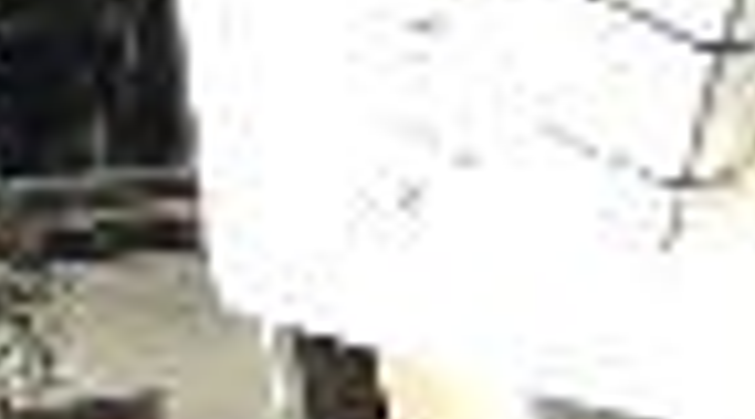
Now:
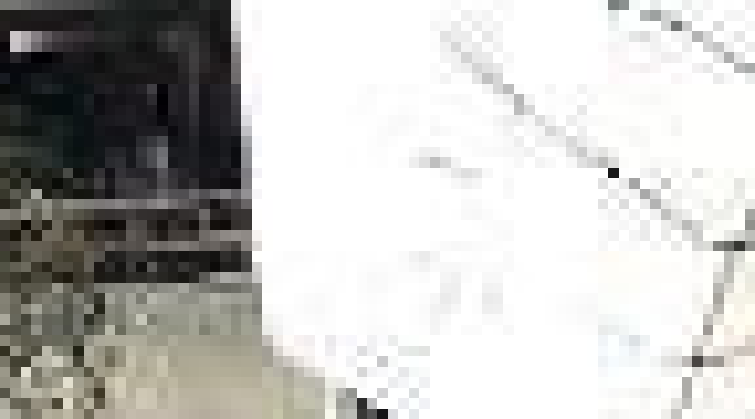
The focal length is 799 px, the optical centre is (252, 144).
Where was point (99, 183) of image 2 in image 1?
[39, 163]
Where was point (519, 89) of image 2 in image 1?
out of view
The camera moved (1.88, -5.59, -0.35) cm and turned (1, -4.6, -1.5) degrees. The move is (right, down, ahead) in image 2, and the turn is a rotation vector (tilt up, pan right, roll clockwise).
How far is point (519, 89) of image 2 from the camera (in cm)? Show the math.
In image 1: out of view, so can't triangulate
Depth by eye: about 31.5 cm
